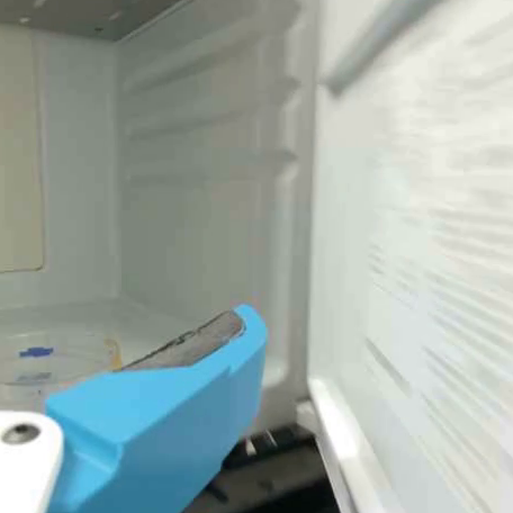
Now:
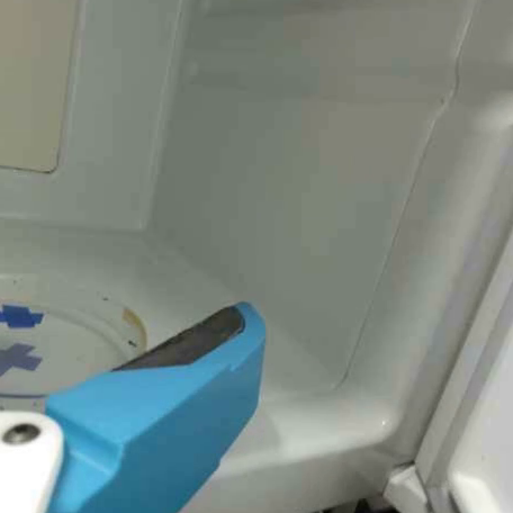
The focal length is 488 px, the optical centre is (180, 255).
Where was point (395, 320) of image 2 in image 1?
[270, 305]
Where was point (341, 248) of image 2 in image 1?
[236, 270]
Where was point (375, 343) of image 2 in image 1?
[265, 324]
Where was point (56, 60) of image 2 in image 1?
[31, 189]
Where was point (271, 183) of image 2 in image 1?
[191, 241]
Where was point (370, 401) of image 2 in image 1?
[270, 360]
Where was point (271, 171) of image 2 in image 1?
[190, 232]
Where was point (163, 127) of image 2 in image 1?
[117, 218]
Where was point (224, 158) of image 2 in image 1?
[160, 230]
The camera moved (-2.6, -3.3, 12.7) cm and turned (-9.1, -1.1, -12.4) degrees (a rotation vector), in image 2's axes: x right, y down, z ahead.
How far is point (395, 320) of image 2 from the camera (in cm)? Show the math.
In image 1: (270, 305)
Lens distortion: small
Corrected for the turn = (270, 305) rotated by (9.1, 1.1, 12.4) degrees = (275, 247)
Parallax in x = 275 - 395 = -120 px
Pixels from centre = 275 - 180 = 95 px
Depth = (focal length · move right - pixels from centre · move ahead) / parallax = (488 · (-2.6) - 95 · 12.7) / (-120) = (-1268.8 - 1206.5) / (-120) = -2475.3 / (-120) = 20.6 cm
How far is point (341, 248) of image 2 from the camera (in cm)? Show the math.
In image 1: (236, 270)
Lens distortion: small
Corrected for the turn = (236, 270) rotated by (9.1, 1.1, 12.4) degrees = (250, 206)
Parallax in x = 250 - 341 = -91 px
Pixels from centre = 250 - 180 = 70 px
Depth = (focal length · move right - pixels from centre · move ahead) / parallax = (488 · (-2.6) - 70 · 12.7) / (-91) = (-1268.8 - 889) / (-91) = -2157.8 / (-91) = 23.7 cm
